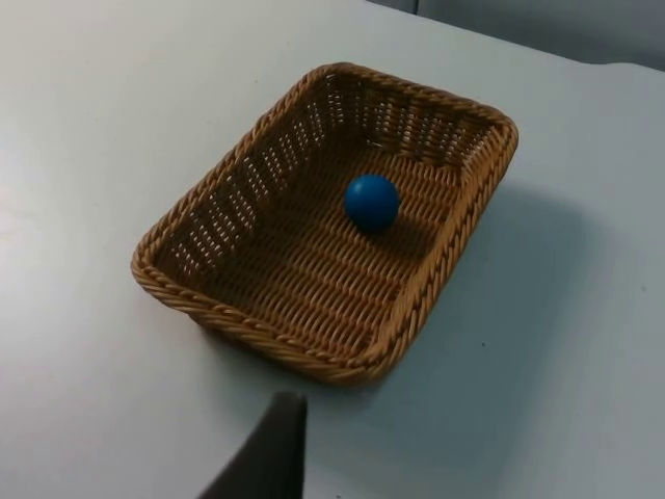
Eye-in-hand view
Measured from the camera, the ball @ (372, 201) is 19.9 in away.
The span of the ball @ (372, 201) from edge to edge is 1.8 in.
